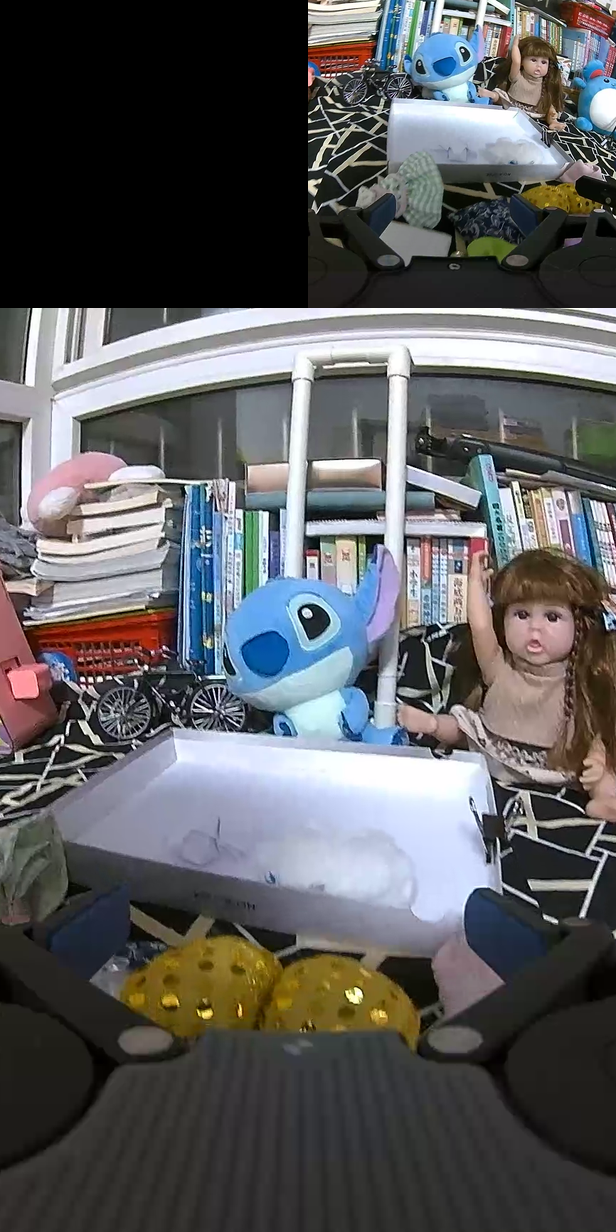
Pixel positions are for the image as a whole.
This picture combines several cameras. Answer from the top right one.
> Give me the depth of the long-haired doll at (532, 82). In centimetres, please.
53.0
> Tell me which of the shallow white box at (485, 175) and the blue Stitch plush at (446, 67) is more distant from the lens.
blue Stitch plush
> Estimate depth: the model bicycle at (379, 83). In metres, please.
0.482
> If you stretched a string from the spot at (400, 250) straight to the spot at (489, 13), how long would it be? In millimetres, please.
600
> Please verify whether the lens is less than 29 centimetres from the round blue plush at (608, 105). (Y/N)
N
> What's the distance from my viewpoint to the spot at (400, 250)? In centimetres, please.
15.1
